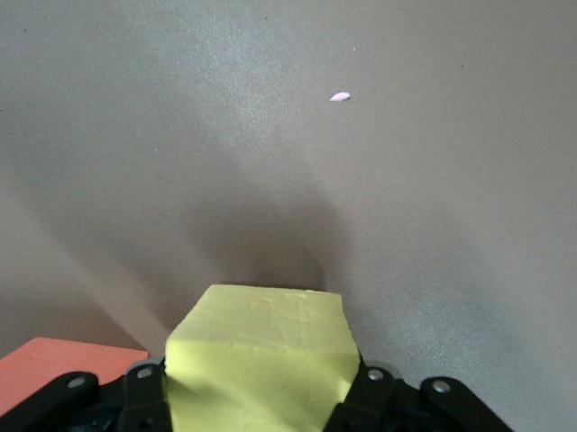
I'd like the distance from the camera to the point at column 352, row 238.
About 17.5 cm from the camera.
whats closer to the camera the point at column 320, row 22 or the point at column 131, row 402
That's the point at column 131, row 402.
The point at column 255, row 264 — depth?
It's 17.8 cm away.
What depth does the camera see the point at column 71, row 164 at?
Its depth is about 17.5 cm.
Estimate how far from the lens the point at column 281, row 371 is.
Looks like 10.8 cm.
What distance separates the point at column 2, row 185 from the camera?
I'd say 17.7 cm.
